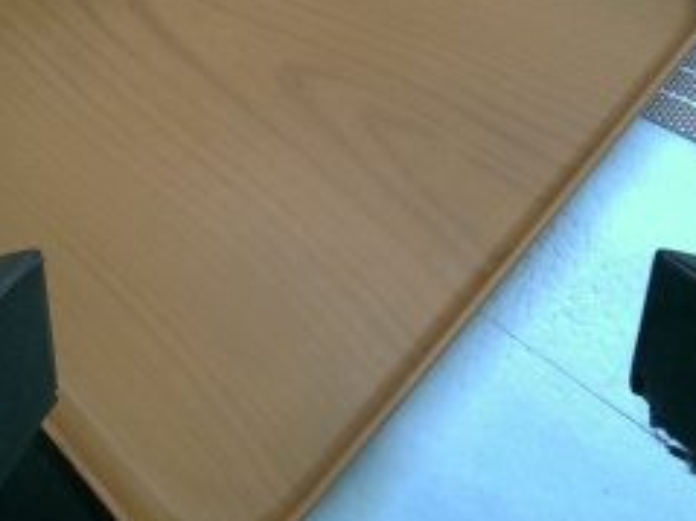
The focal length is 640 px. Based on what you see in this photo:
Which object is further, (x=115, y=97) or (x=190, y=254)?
(x=115, y=97)

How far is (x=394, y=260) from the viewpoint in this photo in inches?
7.73

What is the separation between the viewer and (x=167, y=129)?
0.229 meters

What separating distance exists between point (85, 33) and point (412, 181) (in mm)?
159

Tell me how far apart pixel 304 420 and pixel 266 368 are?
0.019 m

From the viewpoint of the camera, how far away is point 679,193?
0.666 feet

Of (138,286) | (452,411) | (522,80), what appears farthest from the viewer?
(522,80)

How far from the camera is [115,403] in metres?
0.183

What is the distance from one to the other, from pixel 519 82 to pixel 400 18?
2.10 inches

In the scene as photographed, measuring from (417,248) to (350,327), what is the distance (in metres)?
0.032

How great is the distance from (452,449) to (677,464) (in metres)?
0.055

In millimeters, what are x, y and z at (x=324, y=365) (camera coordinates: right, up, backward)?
(-7, -30, -183)

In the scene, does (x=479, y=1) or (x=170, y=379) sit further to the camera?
(x=479, y=1)

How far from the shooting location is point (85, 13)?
264 mm

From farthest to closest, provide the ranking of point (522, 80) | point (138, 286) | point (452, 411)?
point (522, 80), point (138, 286), point (452, 411)

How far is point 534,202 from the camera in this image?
0.202 meters

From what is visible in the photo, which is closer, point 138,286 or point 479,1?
point 138,286

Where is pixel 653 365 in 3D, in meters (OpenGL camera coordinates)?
(0.044, -0.015, -0.097)

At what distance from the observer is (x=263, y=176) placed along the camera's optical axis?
0.706 feet

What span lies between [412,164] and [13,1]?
0.206 meters

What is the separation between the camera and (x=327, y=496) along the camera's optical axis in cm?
17.0

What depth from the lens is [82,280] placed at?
0.665 feet

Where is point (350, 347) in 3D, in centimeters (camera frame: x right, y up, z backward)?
(0.0, -2.5, -18.5)
